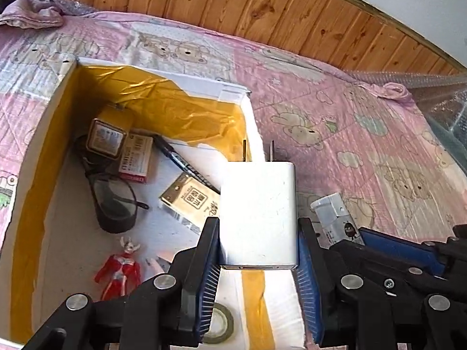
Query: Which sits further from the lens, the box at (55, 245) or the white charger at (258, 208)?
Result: box
